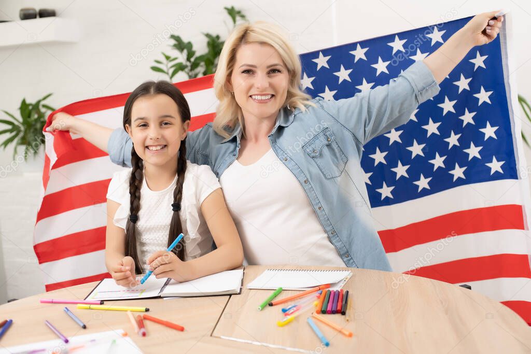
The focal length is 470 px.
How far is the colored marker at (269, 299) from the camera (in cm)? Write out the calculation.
Opposite edges: (258, 309), (281, 287)
Real size parallel to the image plane ≈ 7.0 cm
Apparent size = √((281 - 258)² + (309 - 287)²) = 32 px
Depth = focal length · real size / apparent size = 470 · 7.0 / 32 = 102.8 cm
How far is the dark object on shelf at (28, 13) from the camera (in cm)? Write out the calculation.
Opposite edges: (19, 14), (37, 13)
Real size parallel to the image plane ≈ 11.7 cm
Apparent size = √((37 - 19)² + (14 - 13)²) = 18 px
Depth = focal length · real size / apparent size = 470 · 11.7 / 18 = 305.5 cm
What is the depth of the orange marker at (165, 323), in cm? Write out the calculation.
Opposite edges: (141, 315), (184, 329)
Real size parallel to the image plane ≈ 9.2 cm
Apparent size = √((184 - 141)² + (329 - 315)²) = 45 px
Depth = focal length · real size / apparent size = 470 · 9.2 / 45 = 96.1 cm
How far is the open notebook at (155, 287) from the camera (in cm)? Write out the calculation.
Opposite edges: (89, 293), (242, 281)
Real size parallel to the image plane ≈ 37.7 cm
Apparent size = √((242 - 89)² + (293 - 281)²) = 153 px
Depth = focal length · real size / apparent size = 470 · 37.7 / 153 = 115.8 cm
